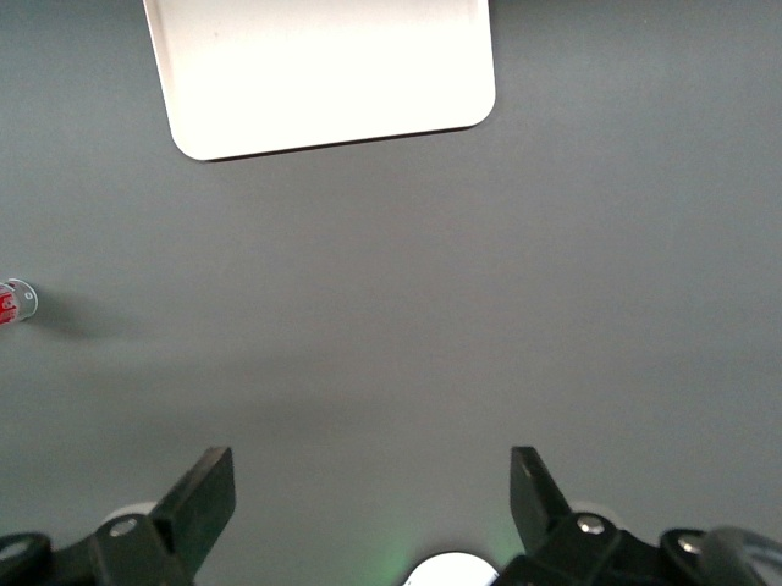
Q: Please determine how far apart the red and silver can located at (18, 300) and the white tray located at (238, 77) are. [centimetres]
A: 38.0 cm
